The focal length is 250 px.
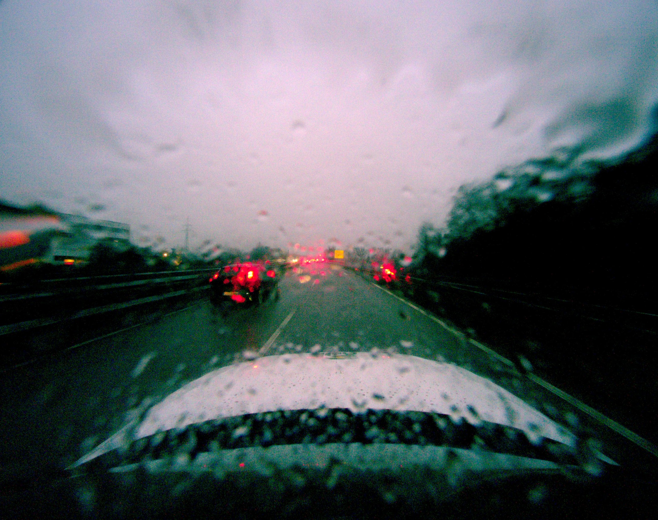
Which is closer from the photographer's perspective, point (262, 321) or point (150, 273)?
point (262, 321)

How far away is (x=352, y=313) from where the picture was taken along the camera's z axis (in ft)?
22.9

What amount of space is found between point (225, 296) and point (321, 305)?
2903mm

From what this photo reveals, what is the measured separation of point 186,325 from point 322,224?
6357cm

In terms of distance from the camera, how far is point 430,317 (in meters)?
6.59

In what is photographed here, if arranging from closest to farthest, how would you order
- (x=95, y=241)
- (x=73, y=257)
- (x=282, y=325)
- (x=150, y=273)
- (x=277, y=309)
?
(x=282, y=325), (x=277, y=309), (x=150, y=273), (x=73, y=257), (x=95, y=241)

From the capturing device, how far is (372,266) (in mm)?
75448

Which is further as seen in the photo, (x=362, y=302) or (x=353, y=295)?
(x=353, y=295)

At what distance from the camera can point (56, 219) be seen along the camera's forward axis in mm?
68440

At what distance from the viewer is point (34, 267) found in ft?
72.1

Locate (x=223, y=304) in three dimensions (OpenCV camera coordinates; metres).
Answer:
(-3.04, 1.24, 6.81)

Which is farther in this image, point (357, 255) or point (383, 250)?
point (383, 250)

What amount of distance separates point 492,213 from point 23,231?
363ft

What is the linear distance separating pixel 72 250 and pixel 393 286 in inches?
3913

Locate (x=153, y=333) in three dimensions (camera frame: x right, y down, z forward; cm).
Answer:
(-396, 162, 541)

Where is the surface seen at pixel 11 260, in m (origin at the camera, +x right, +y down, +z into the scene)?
(-25.13, 0.19, 19.21)

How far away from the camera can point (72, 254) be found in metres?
72.0

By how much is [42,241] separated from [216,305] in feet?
325

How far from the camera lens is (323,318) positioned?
21.3 feet

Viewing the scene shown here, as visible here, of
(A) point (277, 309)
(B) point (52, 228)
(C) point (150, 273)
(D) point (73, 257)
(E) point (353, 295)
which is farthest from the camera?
(D) point (73, 257)

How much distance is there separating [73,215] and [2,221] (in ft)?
41.7

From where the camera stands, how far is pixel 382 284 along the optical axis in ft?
45.9

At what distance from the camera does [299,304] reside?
8588 mm
